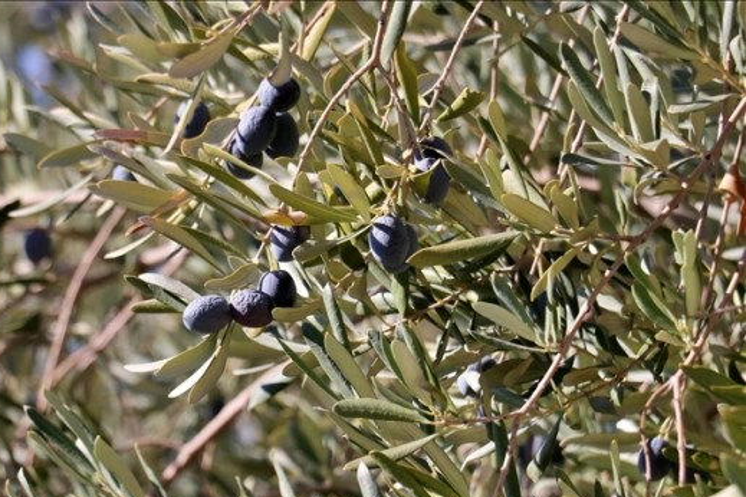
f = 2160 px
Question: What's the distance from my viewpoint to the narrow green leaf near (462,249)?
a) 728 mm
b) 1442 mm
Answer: a

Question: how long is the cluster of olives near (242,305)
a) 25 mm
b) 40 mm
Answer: b

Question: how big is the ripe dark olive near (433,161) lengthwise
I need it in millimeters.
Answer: 23 mm

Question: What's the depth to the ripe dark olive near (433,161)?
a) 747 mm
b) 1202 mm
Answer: a

